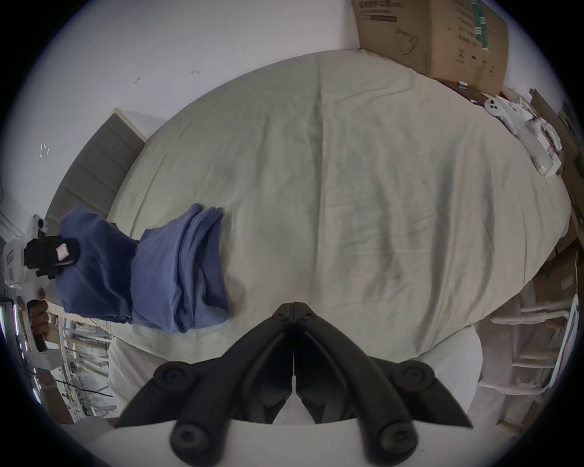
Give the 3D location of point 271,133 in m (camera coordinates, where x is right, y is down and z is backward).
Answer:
(-0.037, -0.183, -0.282)

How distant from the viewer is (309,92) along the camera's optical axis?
1.070 feet

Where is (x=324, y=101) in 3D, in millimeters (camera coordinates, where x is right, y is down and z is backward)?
(69, -279, -289)

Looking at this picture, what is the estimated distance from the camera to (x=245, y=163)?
26.8cm

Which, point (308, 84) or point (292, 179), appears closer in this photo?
point (292, 179)

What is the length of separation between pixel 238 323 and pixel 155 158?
67.1 centimetres

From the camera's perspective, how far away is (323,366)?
0.199 ft

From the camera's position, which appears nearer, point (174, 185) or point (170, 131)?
point (174, 185)

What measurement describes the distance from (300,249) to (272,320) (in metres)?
0.105

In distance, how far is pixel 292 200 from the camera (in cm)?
21.0

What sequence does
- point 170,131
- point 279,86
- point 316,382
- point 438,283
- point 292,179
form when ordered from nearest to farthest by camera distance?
1. point 316,382
2. point 438,283
3. point 292,179
4. point 279,86
5. point 170,131

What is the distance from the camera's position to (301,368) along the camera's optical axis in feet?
0.262

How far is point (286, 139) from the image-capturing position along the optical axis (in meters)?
0.263

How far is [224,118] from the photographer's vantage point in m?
0.391

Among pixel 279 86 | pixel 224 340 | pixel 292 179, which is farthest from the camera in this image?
pixel 279 86

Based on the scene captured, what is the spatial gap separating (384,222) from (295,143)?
0.183 metres

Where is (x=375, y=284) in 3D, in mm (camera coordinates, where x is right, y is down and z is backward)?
(80, 48, -149)

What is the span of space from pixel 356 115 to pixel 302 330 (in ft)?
1.084

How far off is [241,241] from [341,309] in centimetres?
13.9

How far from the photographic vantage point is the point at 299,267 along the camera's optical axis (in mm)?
177

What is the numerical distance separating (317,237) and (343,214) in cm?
3.9

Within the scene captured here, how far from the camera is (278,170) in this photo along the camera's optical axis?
23.8cm

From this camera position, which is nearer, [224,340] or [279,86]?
[224,340]
